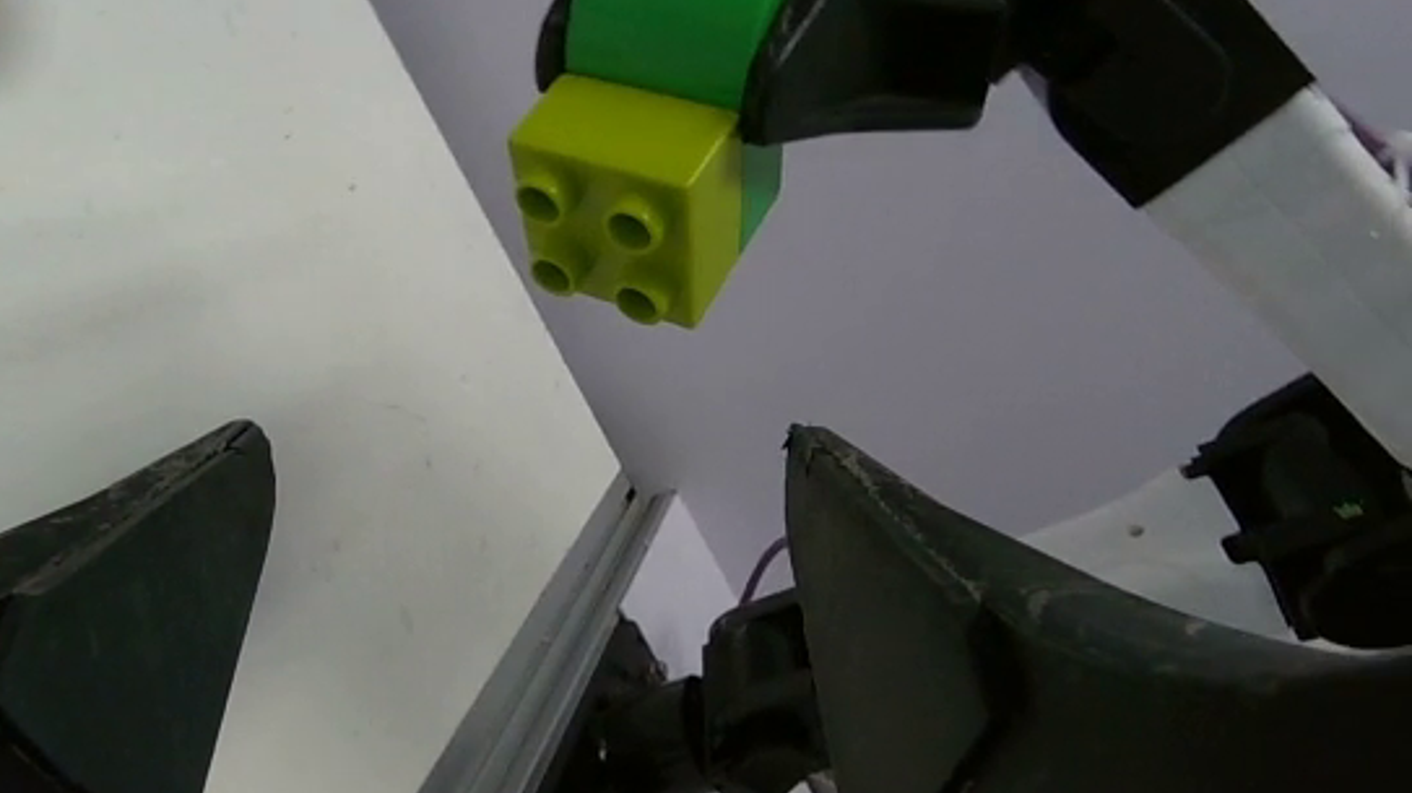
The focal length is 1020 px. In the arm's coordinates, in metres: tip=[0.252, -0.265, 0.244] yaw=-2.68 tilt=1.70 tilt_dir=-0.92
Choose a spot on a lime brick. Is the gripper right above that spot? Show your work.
Lime brick: pixel (633, 209)
Spot straight below the gripper: left of the picture
Offset right in the picture ≈ -0.013 m, after correcting for the viewing angle (in raw pixels, the point is right of the landing spot)
Offset up in the picture ≈ 0.024 m
Picture right, in the arm's axes = (cos(yaw), sin(yaw)) = (cos(-2.68), sin(-2.68)) = (-0.895, -0.445)
Picture up, in the arm's axes = (-sin(yaw), cos(yaw)) = (0.445, -0.895)
Move = offset right · picture right + offset up · picture up = -0.013 · (-0.895, -0.445) + 0.024 · (0.445, -0.895) = (0.022, -0.016) m
Target = tip + move = (0.252, -0.265) + (0.022, -0.016) = (0.274, -0.281) m
Length of the move = √(0.022² + (-0.016)²) = 0.027 m
Lined up (within 0.02 m)? 0.027 ≥ 0.02, so no
